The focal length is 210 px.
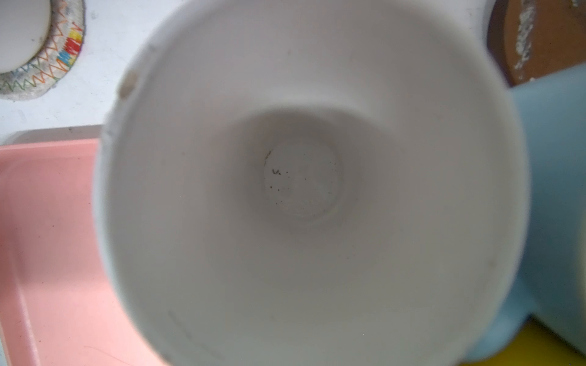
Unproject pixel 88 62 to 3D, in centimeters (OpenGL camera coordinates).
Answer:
(-13.9, 7.6, -14.0)

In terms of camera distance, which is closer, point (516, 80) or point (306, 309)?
point (306, 309)

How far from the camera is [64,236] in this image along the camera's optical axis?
0.498 feet

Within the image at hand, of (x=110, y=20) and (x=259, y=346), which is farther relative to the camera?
(x=110, y=20)

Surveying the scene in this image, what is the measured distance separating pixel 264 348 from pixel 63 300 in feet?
0.677

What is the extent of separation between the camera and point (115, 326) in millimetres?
160

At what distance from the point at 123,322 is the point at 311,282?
17.6 centimetres

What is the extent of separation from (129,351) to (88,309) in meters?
0.044

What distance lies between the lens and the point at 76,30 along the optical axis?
0.442 feet

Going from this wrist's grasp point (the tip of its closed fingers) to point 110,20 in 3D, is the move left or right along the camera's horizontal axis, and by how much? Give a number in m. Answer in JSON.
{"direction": "left", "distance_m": 0.121}

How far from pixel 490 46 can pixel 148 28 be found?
0.225m

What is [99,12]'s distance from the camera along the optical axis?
0.136m

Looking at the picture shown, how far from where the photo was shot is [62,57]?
5.36 inches

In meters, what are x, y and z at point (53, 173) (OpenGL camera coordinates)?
(-0.170, 0.005, -0.146)

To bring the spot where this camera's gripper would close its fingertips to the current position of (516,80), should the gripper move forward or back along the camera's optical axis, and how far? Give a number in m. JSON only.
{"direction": "forward", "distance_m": 0.032}

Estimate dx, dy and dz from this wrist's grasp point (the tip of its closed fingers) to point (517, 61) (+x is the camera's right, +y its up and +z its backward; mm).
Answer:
(138, 119, -31)

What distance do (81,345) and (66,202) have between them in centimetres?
10.8

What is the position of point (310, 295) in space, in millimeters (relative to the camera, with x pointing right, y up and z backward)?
(6, -35, -67)

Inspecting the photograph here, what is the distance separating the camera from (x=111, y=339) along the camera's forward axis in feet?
0.529

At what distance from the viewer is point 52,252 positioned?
0.153 m

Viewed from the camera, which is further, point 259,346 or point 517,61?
point 517,61

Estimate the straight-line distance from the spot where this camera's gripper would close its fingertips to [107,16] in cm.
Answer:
20.1

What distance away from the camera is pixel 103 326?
6.30 inches

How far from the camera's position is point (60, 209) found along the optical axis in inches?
5.88

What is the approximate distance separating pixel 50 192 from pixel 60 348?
118 mm
